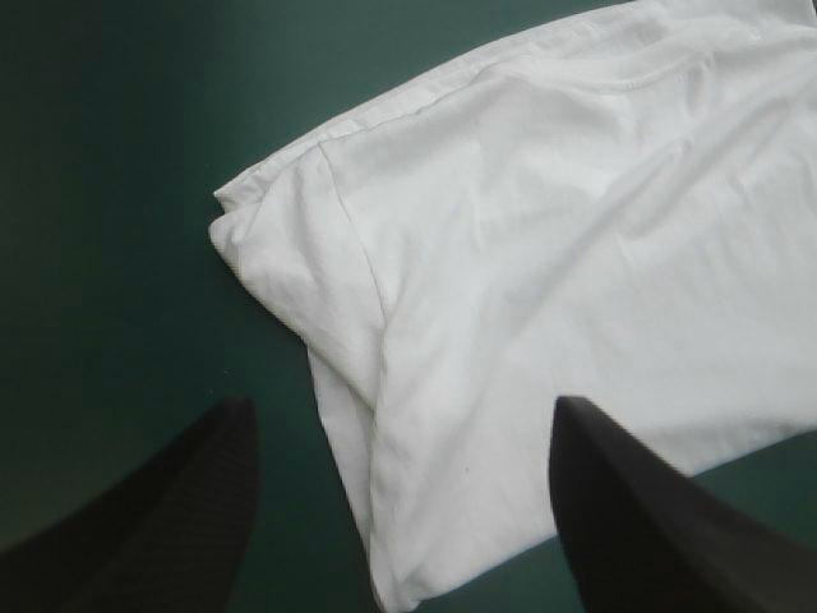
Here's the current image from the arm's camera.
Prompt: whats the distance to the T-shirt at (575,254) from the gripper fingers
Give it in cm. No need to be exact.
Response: Around 30 centimetres, I'd say.

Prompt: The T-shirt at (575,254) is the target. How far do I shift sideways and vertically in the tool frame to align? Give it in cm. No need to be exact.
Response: Shift 11 centimetres right and 6 centimetres down.

